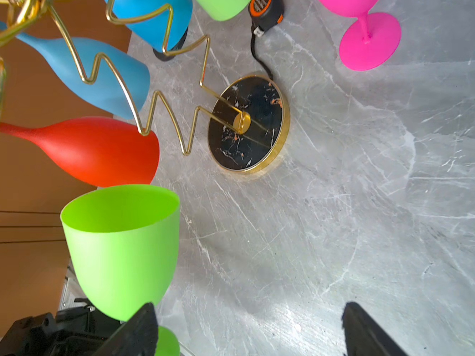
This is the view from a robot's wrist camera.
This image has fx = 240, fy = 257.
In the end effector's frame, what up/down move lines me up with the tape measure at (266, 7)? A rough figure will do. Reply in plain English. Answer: The gripper's vertical error to the tape measure at (266, 7), expressed in its own frame, is 0.15 meters up.
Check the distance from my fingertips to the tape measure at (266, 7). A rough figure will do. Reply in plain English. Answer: The gap from the gripper tips to the tape measure at (266, 7) is around 0.42 meters.
